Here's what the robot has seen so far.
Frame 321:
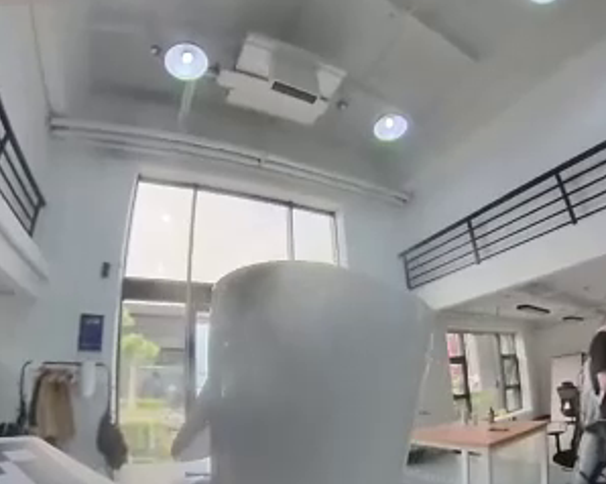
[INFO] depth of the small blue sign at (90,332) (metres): 4.15
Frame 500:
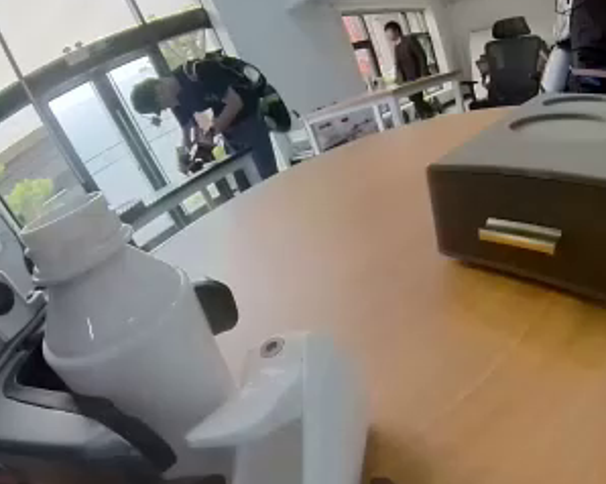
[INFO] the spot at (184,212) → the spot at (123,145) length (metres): 1.59
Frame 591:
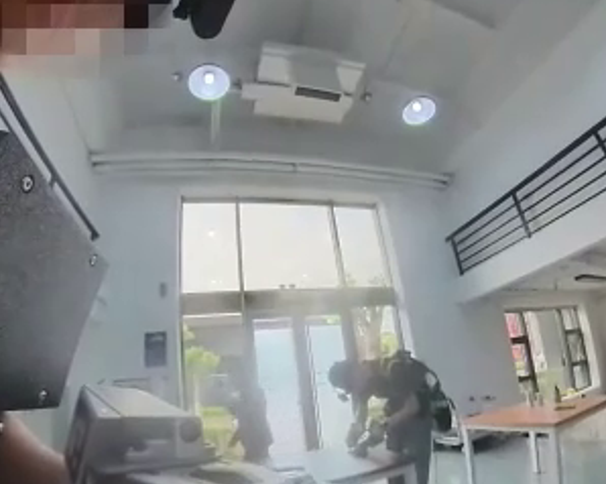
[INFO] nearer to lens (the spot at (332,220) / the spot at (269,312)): spot at (269,312)
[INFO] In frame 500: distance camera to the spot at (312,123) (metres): 3.48
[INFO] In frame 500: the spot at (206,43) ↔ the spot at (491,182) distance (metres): 6.85
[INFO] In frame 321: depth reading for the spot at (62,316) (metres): 4.04
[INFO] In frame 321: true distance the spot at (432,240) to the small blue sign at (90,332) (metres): 7.11
